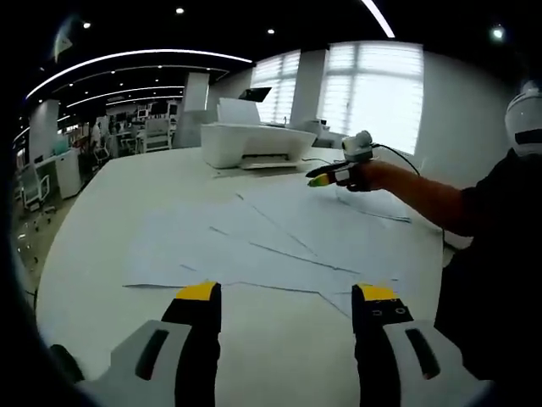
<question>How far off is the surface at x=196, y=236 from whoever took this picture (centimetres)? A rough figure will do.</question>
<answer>24 centimetres.</answer>
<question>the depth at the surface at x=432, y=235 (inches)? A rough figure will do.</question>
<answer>13 inches.</answer>
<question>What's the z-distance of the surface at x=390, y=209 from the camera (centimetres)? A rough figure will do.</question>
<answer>45 centimetres.</answer>
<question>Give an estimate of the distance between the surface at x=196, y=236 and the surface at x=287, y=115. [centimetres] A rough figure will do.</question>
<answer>360 centimetres.</answer>
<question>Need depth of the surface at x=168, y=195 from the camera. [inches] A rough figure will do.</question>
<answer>13 inches.</answer>
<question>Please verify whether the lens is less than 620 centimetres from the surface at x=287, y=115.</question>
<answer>Yes.</answer>
